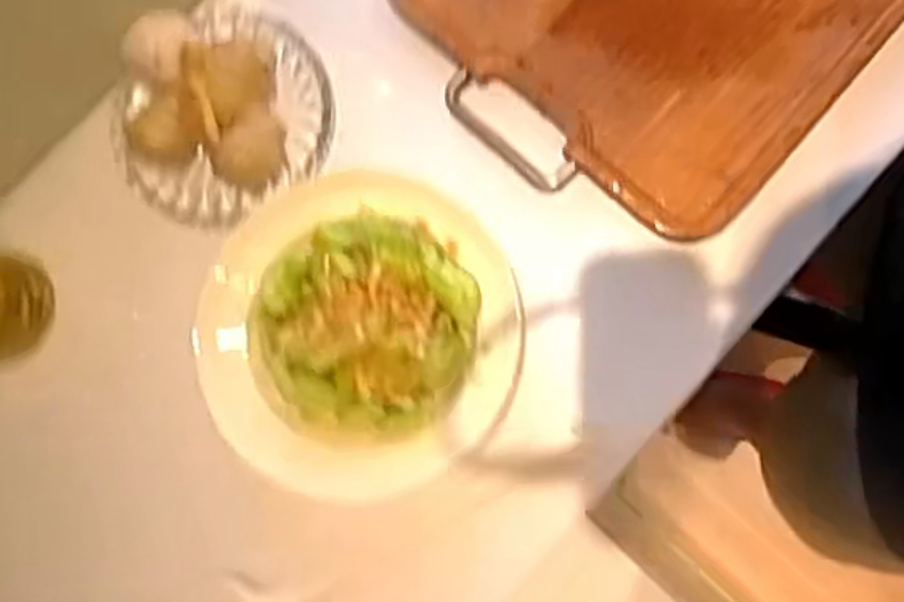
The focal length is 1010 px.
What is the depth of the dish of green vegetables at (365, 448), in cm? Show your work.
Opposite edges: (357, 170), (357, 505)
Physical size ≈ 20.8 cm
Size in the image = 505 - 170 = 335 px
Distance = focal length * physical size / size in the image = 1010 * 20.8 / 335 = 62.7 cm
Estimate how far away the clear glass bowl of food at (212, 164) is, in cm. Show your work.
Opposite edges: (223, 9), (223, 228)
Physical size ≈ 14.5 cm
Size in the image = 228 - 9 = 219 px
Distance = focal length * physical size / size in the image = 1010 * 14.5 / 219 = 66.9 cm
